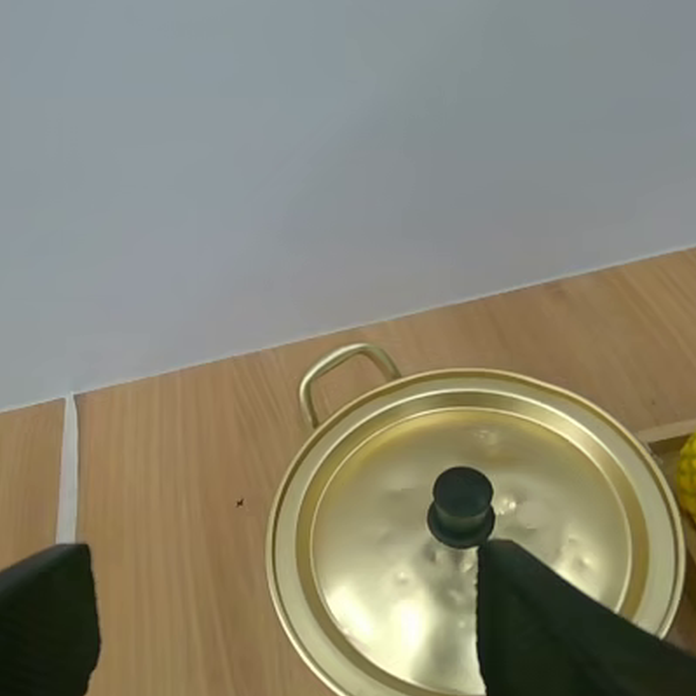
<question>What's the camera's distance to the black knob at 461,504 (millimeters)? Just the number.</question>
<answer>260</answer>
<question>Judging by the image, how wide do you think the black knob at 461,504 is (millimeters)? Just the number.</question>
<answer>24</answer>
